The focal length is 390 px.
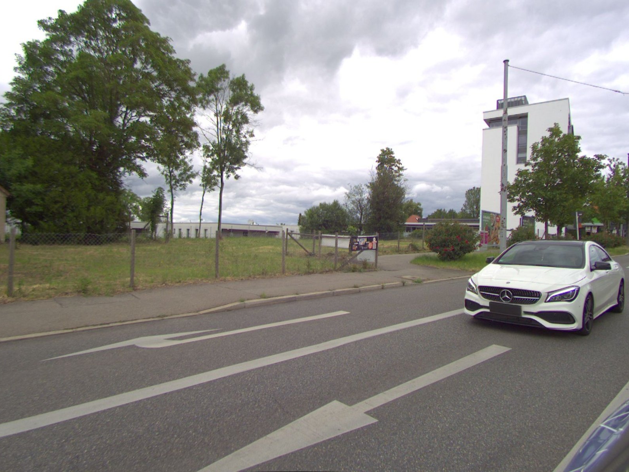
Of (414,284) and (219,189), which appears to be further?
(219,189)

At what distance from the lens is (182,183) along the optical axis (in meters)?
38.4

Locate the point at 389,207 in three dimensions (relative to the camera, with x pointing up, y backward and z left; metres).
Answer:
(4.14, -60.45, -11.47)

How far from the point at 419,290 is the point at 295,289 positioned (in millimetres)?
3342

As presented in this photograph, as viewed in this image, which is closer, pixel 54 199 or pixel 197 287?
pixel 197 287

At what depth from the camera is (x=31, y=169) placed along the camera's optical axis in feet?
65.0

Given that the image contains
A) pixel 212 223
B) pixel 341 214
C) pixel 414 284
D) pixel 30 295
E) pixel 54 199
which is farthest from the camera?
pixel 212 223

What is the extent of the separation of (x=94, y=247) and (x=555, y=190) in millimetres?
28313

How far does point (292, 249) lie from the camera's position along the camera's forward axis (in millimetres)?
20411

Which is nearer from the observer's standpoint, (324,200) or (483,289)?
(483,289)

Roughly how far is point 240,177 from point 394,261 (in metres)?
17.9

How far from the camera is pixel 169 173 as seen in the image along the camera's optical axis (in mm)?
37543

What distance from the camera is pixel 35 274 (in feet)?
33.0

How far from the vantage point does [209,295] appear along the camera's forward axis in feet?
27.2

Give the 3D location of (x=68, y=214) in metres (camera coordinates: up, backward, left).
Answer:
(1.13, -20.61, 13.35)

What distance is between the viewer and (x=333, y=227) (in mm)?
55555

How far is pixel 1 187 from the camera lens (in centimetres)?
1890

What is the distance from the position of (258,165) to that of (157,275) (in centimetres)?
2455

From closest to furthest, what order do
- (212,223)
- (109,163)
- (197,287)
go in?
(197,287) → (109,163) → (212,223)

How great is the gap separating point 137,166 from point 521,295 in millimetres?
22567

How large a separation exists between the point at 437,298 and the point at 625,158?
2027 inches

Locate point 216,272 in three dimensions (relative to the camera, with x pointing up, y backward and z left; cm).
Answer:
(-95, -1039, 264)

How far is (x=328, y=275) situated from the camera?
1226 centimetres
